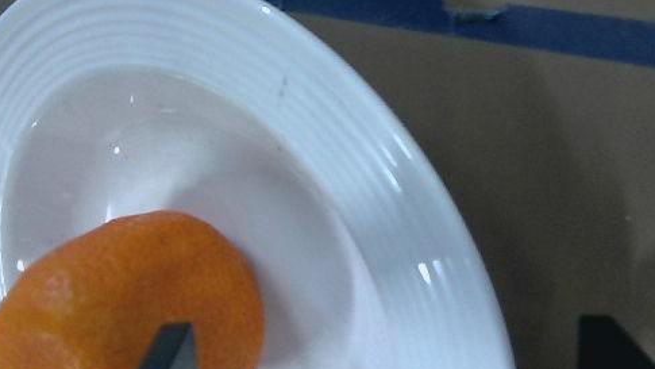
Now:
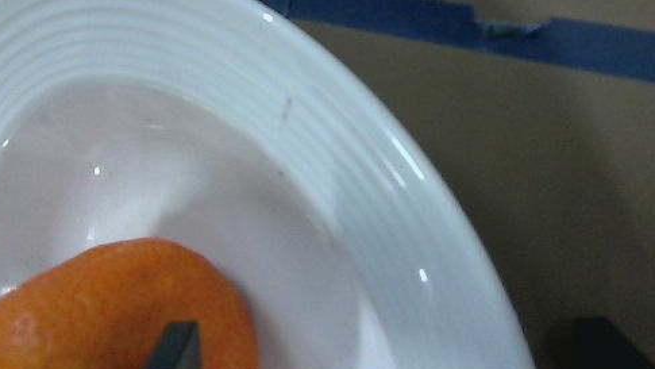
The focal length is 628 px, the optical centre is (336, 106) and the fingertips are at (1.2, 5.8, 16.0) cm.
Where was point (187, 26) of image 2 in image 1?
[194, 19]
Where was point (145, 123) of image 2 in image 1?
[158, 107]
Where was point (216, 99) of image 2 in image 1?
[221, 82]
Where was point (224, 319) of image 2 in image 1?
[232, 278]
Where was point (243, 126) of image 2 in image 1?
[245, 105]
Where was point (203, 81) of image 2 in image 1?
[209, 67]
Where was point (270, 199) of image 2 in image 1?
[271, 172]
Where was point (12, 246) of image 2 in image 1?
[37, 225]
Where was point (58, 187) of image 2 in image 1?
[80, 167]
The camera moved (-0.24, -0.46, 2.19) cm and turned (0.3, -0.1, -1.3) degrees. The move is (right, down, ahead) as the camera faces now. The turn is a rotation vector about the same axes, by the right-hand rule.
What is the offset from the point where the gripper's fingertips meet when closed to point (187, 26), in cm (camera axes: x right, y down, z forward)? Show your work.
Same point in image 1: (194, 19)
Lens distortion: small, but there's too little parallax to triangulate reliably
Depth ≈ 14.1 cm
Right of the camera = (x - centre x) * depth / focal length = (187 - 336) * 14.1 / 628 = -3.3 cm
Down from the camera = (y - centre y) * depth / focal length = (26 - 106) * 14.1 / 628 = -1.8 cm
Offset = (right, down, depth) - fingertips = (-3.3, -1.8, 14.1) - (1.2, 5.8, 16.0) = (-4.5, -7.6, -1.9) cm
Between the fingers? no
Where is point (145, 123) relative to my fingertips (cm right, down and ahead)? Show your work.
Same point in image 1: (158, 107)
Lens distortion: small
Corrected for the turn = (158, 107) rotated by (-0.3, 0.1, 1.3) degrees = (159, 106)
Parallax in y = 106 - 123 = -17 px
Pixels from centre = 106 - 106 = 0 px
Depth = (focal length * move down - pixels from centre * move ahead) / parallax = (628 * (-0.46) - 0 * 2.19) / (-17) = (-288.88 - 0) / (-17) = -288.88 / (-17) = 17.0 cm
Right of the camera = (x - centre x) * depth / focal length = (145 - 336) * 17.0 / 628 = -5.2 cm
Down from the camera = (y - centre y) * depth / focal length = (123 - 106) * 17.0 / 628 = 0.5 cm
Offset = (right, down, depth) - fingertips = (-5.2, 0.5, 17.0) - (1.2, 5.8, 16.0) = (-6.4, -5.3, 1.0) cm
Between the fingers? no
